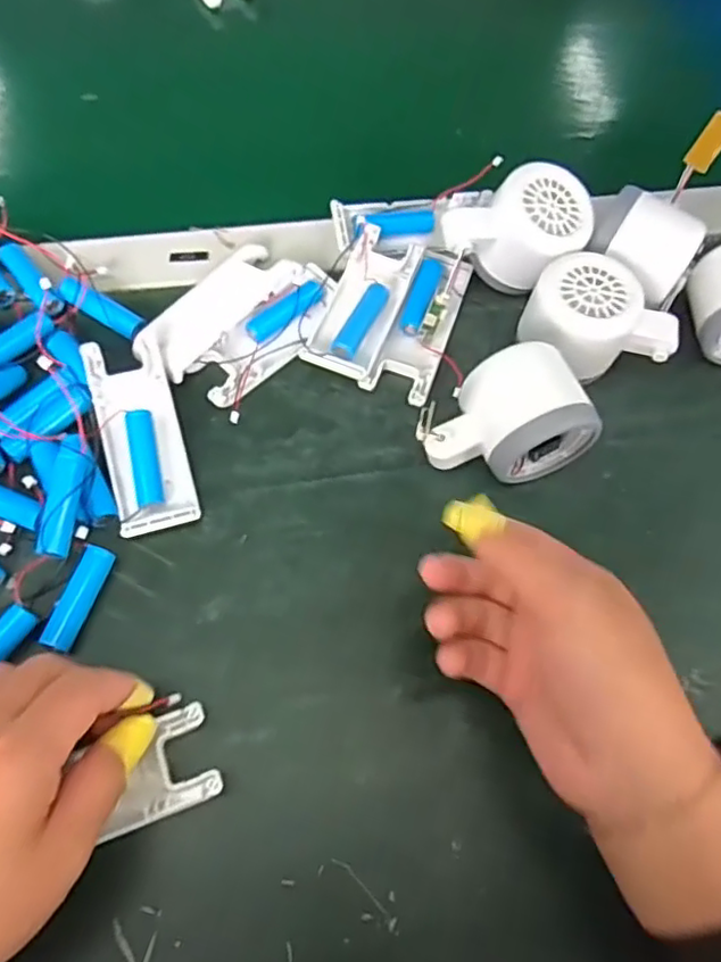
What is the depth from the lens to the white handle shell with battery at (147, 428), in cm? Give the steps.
Edges: (93, 342), (137, 537)
True size parallel to the image plane ≈ 10.4 cm
Size in the image = √((137 - 93)² + (537 - 342)²) = 200 px
Focal length ≈ 690 px
Distance from the camera = focal length × true size / size in the image = 690 × 10.4 / 200 = 35.9 cm
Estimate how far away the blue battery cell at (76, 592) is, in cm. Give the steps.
Edges: (103, 548), (50, 649)
True size parallel to the image plane ≈ 5.4 cm
Size in the image = √((103 - 50)² + (649 - 548)²) = 114 px
Distance from the camera = focal length × true size / size in the image = 690 × 5.4 / 114 = 32.7 cm
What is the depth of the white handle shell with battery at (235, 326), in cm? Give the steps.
Edges: (172, 383), (313, 264)
True size parallel to the image plane ≈ 10.7 cm
Size in the image = √((313 - 172)² + (383 - 264)²) = 185 px
Distance from the camera = focal length × true size / size in the image = 690 × 10.7 / 185 = 39.9 cm
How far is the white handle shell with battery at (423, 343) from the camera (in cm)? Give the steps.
Edges: (462, 261), (410, 405)
True size parallel to the image plane ≈ 9.0 cm
Size in the image = √((462 - 410)² + (405 - 261)²) = 153 px
Distance from the camera = focal length × true size / size in the image = 690 × 9.0 / 153 = 40.6 cm
